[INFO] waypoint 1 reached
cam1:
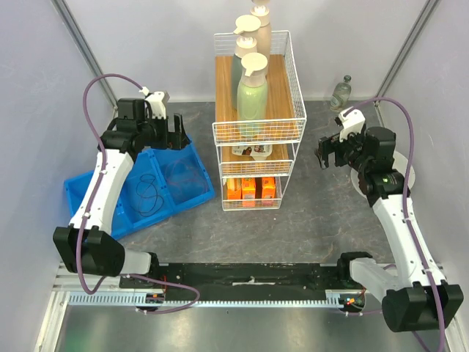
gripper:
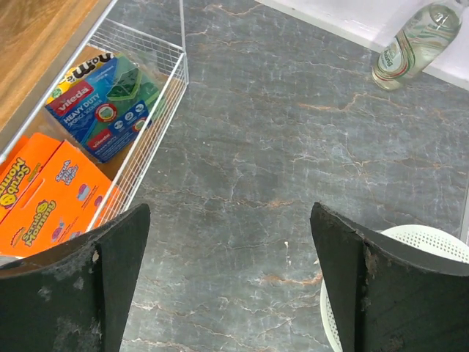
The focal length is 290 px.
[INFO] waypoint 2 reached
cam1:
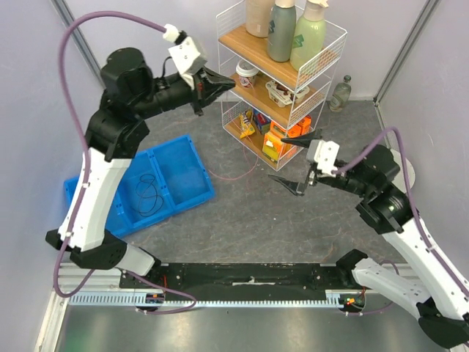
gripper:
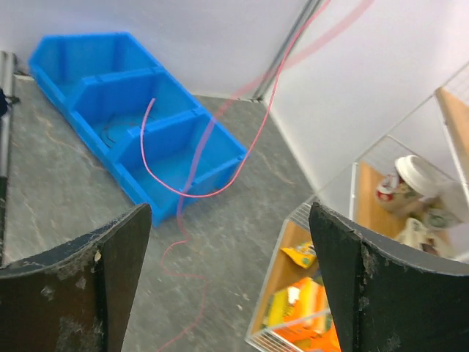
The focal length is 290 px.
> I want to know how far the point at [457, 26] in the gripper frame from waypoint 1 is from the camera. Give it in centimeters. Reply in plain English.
The distance from the camera to the point at [457, 26] in the gripper frame from waypoint 1 comes out to 36.7 cm.
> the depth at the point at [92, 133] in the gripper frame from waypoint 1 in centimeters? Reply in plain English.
The point at [92, 133] in the gripper frame from waypoint 1 lies at roughly 33.4 cm from the camera.
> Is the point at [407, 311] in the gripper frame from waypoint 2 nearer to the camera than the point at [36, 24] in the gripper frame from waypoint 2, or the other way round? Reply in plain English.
Weighing the point at [36, 24] in the gripper frame from waypoint 2 against the point at [407, 311] in the gripper frame from waypoint 2 for camera distance, the nearer is the point at [407, 311] in the gripper frame from waypoint 2.
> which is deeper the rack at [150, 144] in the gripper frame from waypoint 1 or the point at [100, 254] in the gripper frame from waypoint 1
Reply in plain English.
Comparing how far the rack at [150, 144] in the gripper frame from waypoint 1 and the point at [100, 254] in the gripper frame from waypoint 1 are from the camera, the farther is the rack at [150, 144] in the gripper frame from waypoint 1.
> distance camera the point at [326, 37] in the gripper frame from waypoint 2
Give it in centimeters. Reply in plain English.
The distance between the lens and the point at [326, 37] in the gripper frame from waypoint 2 is 81.1 cm.
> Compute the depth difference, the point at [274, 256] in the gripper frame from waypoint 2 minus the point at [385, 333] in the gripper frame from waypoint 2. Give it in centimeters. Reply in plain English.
Along the optical axis, the point at [274, 256] in the gripper frame from waypoint 2 lies beyond the point at [385, 333] in the gripper frame from waypoint 2 by 54.4 cm.
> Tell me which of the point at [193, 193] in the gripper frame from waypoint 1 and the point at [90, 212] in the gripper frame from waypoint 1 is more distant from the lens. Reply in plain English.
Comparing the point at [193, 193] in the gripper frame from waypoint 1 with the point at [90, 212] in the gripper frame from waypoint 1, the object at greater depth is the point at [193, 193] in the gripper frame from waypoint 1.
